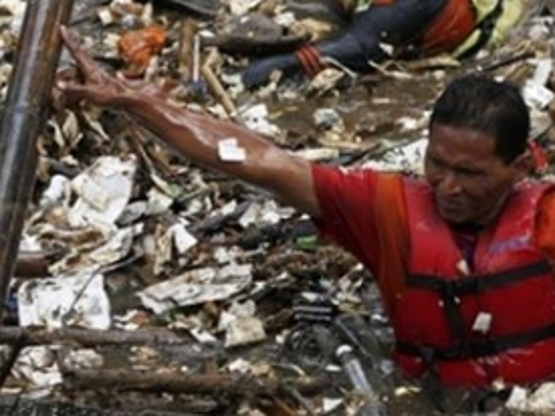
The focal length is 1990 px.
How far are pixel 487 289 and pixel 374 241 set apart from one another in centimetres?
39

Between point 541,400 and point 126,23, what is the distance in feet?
12.6

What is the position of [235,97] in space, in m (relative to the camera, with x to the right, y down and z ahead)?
(-0.19, -0.49, 8.95)

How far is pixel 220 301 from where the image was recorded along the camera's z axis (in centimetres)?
711

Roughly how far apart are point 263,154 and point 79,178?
1827 millimetres

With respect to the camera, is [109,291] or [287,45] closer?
[109,291]

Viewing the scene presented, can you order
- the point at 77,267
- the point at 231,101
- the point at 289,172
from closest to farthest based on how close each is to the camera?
the point at 289,172, the point at 77,267, the point at 231,101

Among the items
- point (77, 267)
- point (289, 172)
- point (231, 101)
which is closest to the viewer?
point (289, 172)

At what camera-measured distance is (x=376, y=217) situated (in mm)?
6275

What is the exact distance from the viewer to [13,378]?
21.3 ft

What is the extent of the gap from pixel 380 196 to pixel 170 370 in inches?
37.1

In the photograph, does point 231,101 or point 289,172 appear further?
point 231,101

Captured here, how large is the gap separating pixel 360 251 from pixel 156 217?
5.02ft

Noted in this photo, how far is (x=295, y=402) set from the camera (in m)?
6.21

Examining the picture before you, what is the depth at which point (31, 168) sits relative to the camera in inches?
225

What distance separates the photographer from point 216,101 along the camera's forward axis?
8858 mm

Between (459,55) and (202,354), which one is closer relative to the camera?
(202,354)

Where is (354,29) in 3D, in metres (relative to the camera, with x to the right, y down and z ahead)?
(0.36, -0.83, 9.28)

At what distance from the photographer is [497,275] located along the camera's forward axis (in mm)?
6260

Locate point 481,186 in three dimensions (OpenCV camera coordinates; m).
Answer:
(0.63, -0.07, 6.18)

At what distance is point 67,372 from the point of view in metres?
6.29

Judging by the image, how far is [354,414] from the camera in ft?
20.8

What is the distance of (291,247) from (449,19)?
2.28 metres
